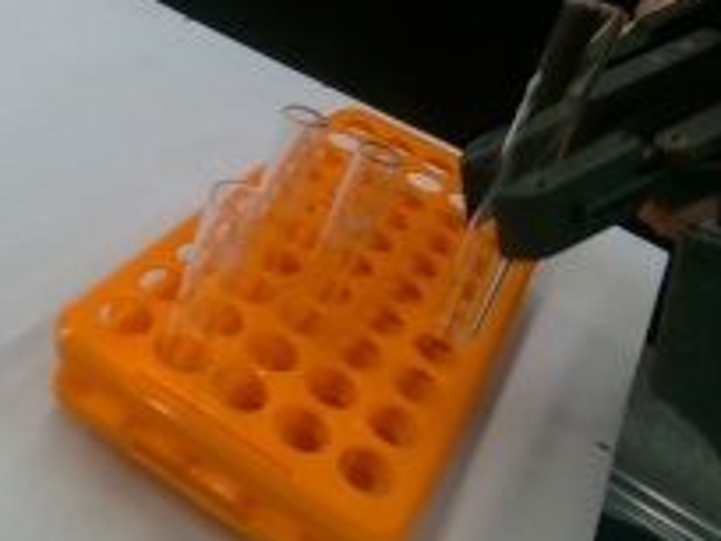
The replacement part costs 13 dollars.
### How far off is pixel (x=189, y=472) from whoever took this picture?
The camera is 24.0cm from pixel (x=189, y=472).

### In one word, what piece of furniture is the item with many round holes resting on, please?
Table

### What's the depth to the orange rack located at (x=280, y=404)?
The camera is 23.8cm from the orange rack located at (x=280, y=404).

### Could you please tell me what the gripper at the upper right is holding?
A clear test tube

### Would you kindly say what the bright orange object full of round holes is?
A test tube rack

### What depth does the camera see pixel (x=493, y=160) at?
It's roughly 21.6cm from the lens.

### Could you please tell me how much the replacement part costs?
The replacement part costs 13 dollars.

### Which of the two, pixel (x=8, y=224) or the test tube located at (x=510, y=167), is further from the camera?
Pixel (x=8, y=224), it's more distant.

